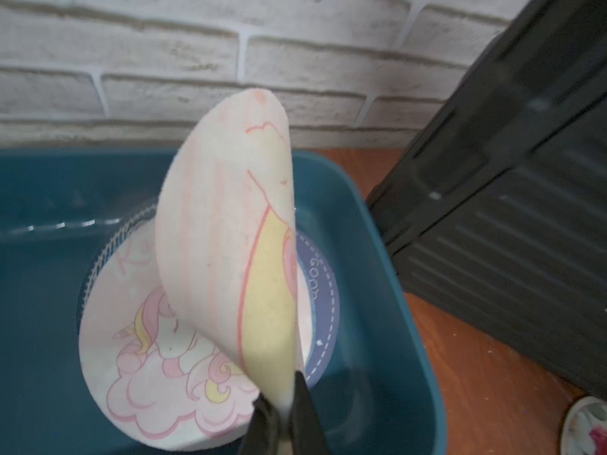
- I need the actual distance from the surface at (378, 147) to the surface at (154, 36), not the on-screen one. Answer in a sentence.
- The vector from the surface at (378, 147) to the surface at (154, 36) has a length of 317 millimeters.
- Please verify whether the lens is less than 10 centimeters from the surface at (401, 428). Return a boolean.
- false
